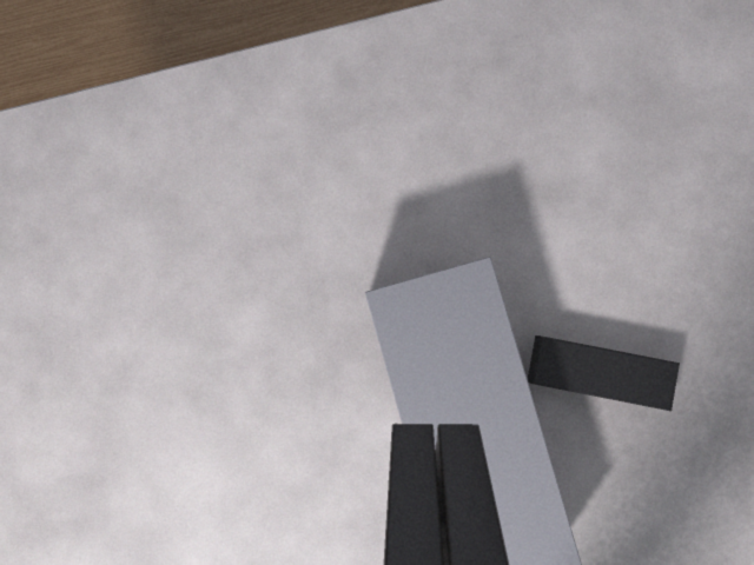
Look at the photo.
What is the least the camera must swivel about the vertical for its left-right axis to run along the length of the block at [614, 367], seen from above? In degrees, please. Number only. 11
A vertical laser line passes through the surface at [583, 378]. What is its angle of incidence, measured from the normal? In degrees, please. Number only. 0
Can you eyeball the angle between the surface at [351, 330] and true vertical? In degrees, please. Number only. 90
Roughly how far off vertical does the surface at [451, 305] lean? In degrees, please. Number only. 90
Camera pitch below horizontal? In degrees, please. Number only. 86
